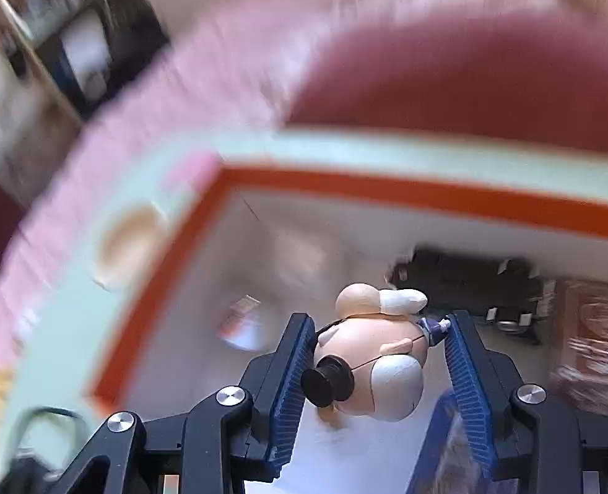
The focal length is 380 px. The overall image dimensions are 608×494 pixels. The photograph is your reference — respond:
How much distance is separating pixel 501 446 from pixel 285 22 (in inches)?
36.81

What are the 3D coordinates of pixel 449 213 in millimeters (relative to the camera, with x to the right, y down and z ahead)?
(55, -12, 137)

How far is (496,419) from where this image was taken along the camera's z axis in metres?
0.062

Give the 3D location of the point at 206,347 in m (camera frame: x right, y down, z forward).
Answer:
(-0.050, 0.049, 0.182)

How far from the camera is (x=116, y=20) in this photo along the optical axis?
4.645 ft

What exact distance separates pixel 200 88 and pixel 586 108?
0.745m

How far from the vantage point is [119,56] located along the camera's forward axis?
1359 millimetres

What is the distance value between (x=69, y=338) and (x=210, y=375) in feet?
0.494

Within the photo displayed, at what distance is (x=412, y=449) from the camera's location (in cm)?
13.7

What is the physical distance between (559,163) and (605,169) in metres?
0.023

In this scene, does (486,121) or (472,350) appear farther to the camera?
(486,121)

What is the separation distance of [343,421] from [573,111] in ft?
0.696

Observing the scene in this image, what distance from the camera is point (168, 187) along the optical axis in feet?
0.981

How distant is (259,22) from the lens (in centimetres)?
84.8

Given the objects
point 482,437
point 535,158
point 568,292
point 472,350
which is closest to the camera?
point 482,437

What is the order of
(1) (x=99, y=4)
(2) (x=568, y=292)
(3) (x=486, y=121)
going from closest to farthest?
1. (2) (x=568, y=292)
2. (3) (x=486, y=121)
3. (1) (x=99, y=4)

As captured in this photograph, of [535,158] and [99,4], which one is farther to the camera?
[99,4]

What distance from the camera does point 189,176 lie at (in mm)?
296

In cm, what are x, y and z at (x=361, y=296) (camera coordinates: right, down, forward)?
(1.7, 1.5, 11.5)

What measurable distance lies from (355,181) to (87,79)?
5.560 ft

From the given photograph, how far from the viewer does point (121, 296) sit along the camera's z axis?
250 mm

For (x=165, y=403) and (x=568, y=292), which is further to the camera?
(x=165, y=403)

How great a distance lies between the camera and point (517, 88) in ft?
0.623
